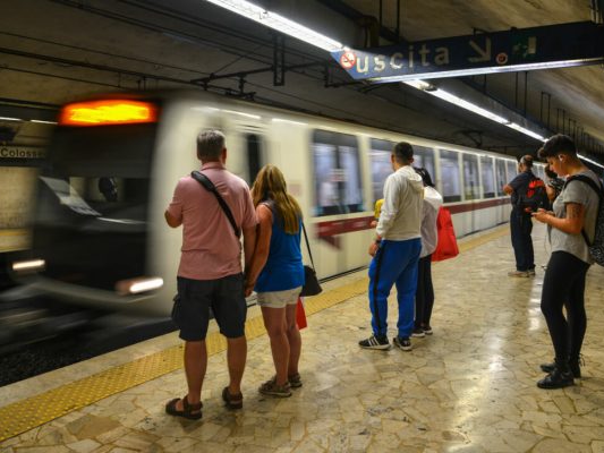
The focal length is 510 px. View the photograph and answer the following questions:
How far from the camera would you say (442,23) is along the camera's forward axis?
808 centimetres

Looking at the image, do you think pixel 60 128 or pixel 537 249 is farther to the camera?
pixel 537 249

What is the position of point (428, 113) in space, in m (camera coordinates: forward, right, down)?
(20.86, 5.23, -4.65)

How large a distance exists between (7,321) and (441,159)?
895cm

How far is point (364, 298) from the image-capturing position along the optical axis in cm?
614

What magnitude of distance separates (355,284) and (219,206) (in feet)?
13.2

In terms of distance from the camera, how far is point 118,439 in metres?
2.91

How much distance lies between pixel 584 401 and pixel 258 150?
393 cm

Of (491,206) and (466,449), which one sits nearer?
(466,449)

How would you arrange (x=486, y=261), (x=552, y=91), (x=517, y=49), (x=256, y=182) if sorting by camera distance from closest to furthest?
(x=256, y=182)
(x=517, y=49)
(x=486, y=261)
(x=552, y=91)

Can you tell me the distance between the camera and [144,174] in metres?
4.56

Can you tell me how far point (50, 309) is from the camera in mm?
5106

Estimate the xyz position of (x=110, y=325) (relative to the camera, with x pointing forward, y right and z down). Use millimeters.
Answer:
(4553, -1720, 891)

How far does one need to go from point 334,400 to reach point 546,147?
2322mm

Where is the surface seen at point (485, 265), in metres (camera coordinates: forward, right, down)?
(8.41, 3.05, 0.65)

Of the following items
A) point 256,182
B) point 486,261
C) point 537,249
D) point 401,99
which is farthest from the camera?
point 401,99

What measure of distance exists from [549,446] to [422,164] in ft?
26.0

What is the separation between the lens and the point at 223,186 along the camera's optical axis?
3.03 meters

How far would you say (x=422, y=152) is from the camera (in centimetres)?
1034

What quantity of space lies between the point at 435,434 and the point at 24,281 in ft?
13.9

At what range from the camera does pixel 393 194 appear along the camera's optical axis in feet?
13.3

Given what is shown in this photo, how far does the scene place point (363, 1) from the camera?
8.29m
